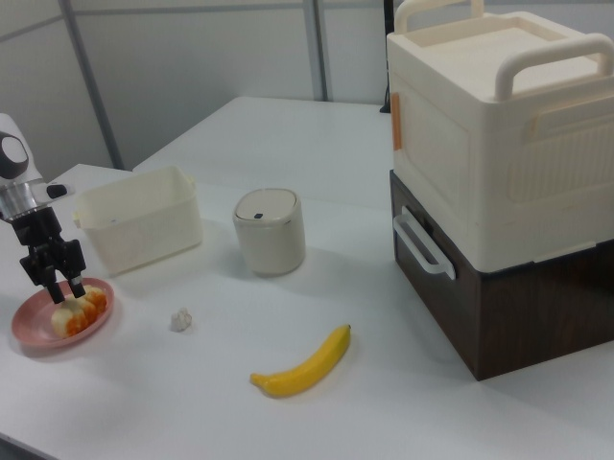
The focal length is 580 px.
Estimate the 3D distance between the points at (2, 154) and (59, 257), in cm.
21.6
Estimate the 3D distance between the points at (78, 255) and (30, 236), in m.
0.088
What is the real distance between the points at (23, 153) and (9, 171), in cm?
5.3
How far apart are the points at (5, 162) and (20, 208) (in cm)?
10.8
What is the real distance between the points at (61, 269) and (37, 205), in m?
0.124
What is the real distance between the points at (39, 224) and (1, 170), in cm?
13.3
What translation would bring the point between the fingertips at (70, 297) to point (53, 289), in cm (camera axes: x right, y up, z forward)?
-3.4, 1.4, 0.3
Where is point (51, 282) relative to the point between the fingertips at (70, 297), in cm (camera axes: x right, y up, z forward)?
-3.8, 2.8, 0.5
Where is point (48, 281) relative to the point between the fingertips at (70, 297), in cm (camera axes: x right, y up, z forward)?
-4.2, 3.1, 0.1
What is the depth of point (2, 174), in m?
0.950
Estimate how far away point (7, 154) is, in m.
0.950
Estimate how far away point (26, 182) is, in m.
1.030
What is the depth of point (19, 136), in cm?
104.3
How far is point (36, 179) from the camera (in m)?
1.048
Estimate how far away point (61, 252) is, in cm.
107.1
